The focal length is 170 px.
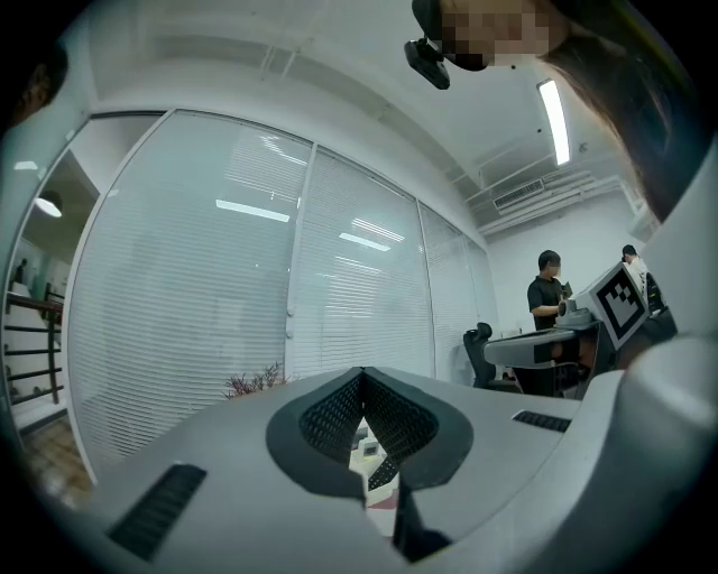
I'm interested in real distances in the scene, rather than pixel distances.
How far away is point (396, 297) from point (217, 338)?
3.285 feet

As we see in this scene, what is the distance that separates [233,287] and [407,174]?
6.371ft

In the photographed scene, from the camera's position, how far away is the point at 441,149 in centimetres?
202.8

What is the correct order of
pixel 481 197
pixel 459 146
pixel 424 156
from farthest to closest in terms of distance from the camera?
pixel 481 197
pixel 424 156
pixel 459 146

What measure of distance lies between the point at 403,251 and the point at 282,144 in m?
1.145

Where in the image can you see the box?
(366, 453)

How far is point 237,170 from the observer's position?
67.0 cm

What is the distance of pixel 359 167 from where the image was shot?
1203 millimetres

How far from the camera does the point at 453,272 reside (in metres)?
1.702

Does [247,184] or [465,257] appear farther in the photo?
[465,257]

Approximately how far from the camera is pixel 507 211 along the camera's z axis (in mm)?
2239

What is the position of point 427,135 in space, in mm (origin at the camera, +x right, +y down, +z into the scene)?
(942, -2125, 1800)

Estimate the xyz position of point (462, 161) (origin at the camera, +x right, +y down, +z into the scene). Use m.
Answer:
(1.589, -1.946, 2.042)

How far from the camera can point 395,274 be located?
1.161 meters

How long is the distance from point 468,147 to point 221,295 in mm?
3224

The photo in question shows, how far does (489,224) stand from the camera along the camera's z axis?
2680 mm

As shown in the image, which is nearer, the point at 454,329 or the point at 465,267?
the point at 454,329

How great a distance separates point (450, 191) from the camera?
2.348 metres
